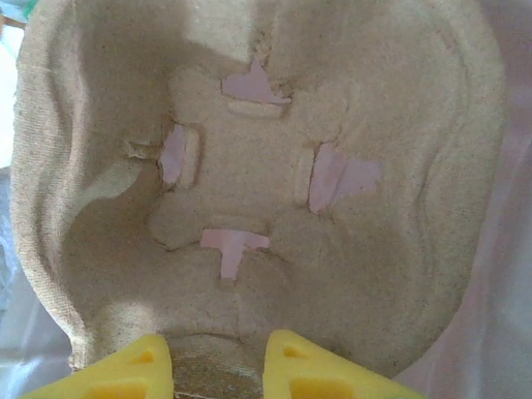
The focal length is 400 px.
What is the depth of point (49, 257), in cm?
9.4
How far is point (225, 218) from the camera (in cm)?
12.5
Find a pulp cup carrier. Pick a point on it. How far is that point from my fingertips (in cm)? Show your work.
Where the fingertips would meet: pixel (216, 356), depth ≈ 9.3 cm
Pulp cup carrier: pixel (252, 162), depth ≈ 12.4 cm
Forward = object depth - fingertip depth = 12.4 - 9.3 = 3.1 cm
Right of the fingertips ≈ 1.1 cm
Down from the fingertips ≈ -4.8 cm
Straight-line distance = sqrt(forward^2 + right^2 + down^2) = sqrt(3.1^2 + 1.1^2 + (-4.8)^2) = 5.8 cm
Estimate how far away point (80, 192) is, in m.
0.096
